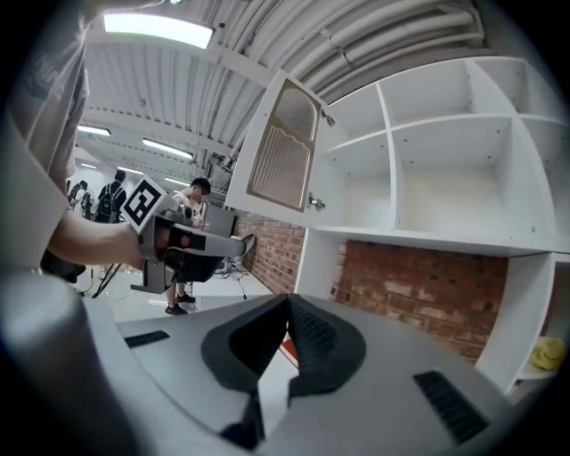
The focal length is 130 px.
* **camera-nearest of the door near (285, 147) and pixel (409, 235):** pixel (409, 235)
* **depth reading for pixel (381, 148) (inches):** 14.7
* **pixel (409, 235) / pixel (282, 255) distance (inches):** 37.1
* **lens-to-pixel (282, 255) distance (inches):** 43.5
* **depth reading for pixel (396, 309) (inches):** 16.1
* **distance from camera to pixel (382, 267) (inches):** 19.9
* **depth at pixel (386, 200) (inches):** 18.9
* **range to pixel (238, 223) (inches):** 88.1
